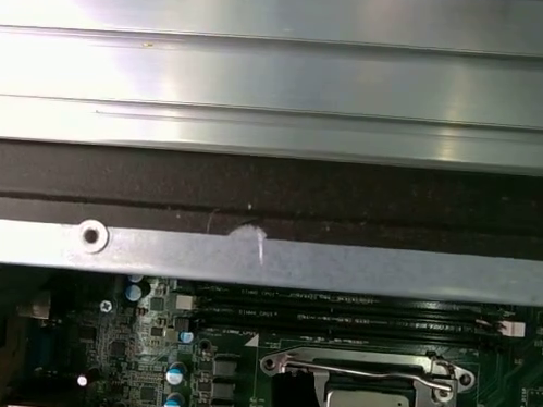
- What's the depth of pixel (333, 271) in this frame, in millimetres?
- 62 millimetres
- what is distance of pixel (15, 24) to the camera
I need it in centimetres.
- 24.1 centimetres
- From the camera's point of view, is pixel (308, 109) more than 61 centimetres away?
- no
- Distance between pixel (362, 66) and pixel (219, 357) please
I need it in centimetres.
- 17.2 centimetres
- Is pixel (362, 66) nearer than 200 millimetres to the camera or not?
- no
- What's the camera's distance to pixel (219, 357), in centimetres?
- 20.4 centimetres
